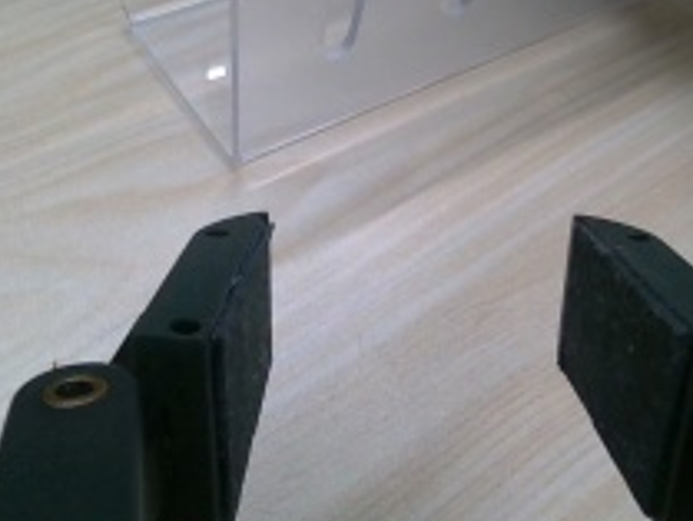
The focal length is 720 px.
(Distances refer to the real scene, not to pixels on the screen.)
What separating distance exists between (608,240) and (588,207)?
0.106 meters

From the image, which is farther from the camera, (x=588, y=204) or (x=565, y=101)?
(x=565, y=101)

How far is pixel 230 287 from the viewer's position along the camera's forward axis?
9.0 cm

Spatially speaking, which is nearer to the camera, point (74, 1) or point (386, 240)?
point (386, 240)

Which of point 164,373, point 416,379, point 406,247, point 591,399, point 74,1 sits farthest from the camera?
point 74,1

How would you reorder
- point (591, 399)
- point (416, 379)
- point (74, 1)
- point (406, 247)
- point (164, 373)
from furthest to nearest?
point (74, 1)
point (406, 247)
point (416, 379)
point (591, 399)
point (164, 373)

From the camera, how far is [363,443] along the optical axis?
153 mm

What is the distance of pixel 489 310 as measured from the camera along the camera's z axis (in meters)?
0.176

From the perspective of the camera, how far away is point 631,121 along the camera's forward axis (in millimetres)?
222

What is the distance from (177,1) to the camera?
0.225 m

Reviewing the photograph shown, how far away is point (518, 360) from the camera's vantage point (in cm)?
16.9

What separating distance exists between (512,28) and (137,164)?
0.392ft

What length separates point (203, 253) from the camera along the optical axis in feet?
0.324

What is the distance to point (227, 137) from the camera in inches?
7.74

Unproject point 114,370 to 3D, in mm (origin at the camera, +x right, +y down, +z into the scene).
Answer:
(-24, 12, 77)

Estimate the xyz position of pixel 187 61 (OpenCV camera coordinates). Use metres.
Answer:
(-0.046, -0.058, 0.212)

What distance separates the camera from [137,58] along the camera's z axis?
0.692ft

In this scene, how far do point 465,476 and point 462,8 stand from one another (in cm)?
12.4

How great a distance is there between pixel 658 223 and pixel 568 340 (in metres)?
0.103

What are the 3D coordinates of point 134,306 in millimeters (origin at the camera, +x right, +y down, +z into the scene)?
(-48, 11, 165)

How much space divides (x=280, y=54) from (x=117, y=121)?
5.4cm

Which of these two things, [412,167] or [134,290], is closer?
[134,290]
